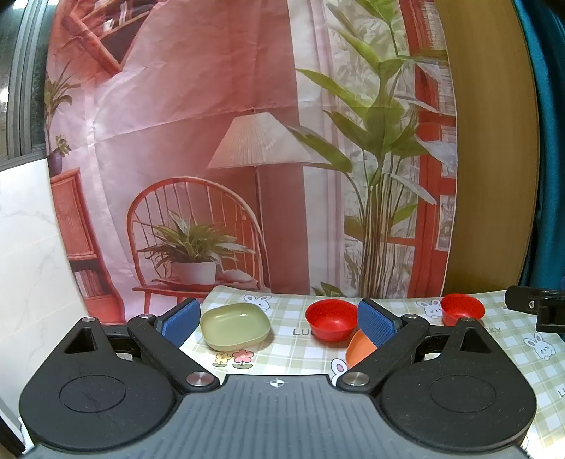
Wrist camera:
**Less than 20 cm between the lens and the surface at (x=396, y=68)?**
No

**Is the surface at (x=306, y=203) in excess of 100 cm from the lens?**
No

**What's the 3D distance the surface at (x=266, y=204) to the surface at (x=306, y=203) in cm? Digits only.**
9.2

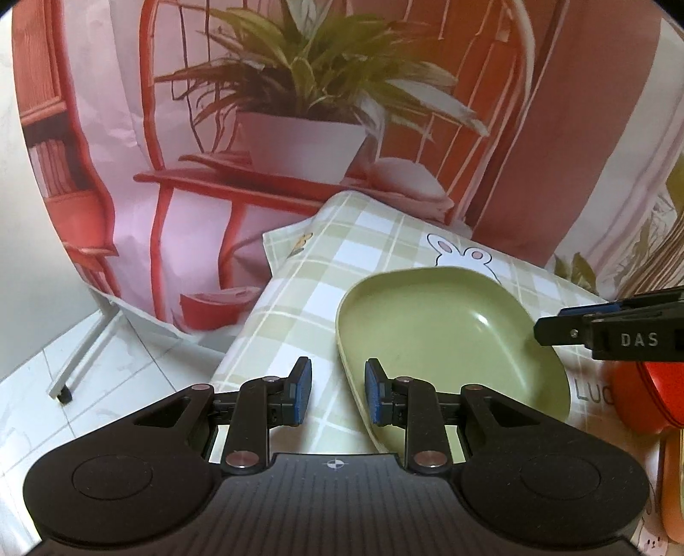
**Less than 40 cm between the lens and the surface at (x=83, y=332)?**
No

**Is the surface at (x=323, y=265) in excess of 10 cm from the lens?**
Yes

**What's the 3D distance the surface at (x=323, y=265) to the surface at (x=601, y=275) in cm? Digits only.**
36.1

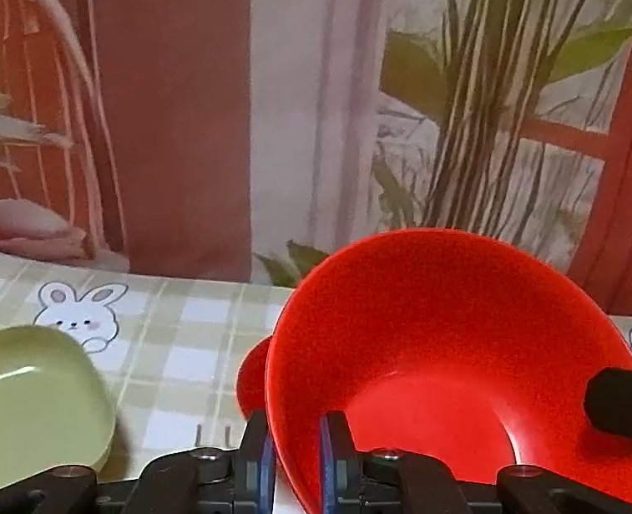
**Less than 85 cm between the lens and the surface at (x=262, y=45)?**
Yes

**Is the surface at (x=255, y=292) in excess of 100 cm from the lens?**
No

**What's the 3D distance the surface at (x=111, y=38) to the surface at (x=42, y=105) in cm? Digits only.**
7.8

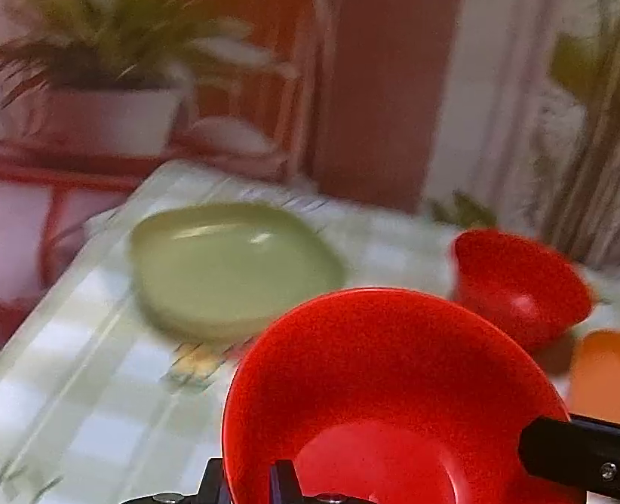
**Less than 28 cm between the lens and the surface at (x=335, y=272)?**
No

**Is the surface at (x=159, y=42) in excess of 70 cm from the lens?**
No

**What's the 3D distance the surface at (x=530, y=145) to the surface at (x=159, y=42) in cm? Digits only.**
35.9

